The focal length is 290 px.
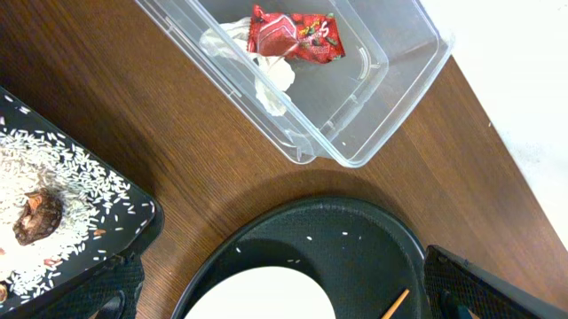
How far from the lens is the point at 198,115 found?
11.78 inches

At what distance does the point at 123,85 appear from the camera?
0.895 ft

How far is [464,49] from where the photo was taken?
411 millimetres

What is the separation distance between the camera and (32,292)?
24.7 centimetres

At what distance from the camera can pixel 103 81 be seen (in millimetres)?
267

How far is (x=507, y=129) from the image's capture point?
457 millimetres

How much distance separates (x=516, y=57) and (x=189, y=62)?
0.41 m

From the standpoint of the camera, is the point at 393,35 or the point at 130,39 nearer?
the point at 130,39

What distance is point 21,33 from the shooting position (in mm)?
244

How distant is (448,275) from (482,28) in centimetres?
41.5

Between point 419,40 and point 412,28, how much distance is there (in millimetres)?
15

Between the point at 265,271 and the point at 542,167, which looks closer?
the point at 265,271

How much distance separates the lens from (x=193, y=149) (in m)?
0.30

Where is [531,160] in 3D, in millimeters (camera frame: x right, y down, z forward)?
(400, 1, 464)

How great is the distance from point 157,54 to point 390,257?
0.38 meters

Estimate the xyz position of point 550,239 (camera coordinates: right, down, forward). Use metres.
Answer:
(0.497, 0.149, 0.535)

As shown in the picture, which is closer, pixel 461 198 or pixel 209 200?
pixel 209 200
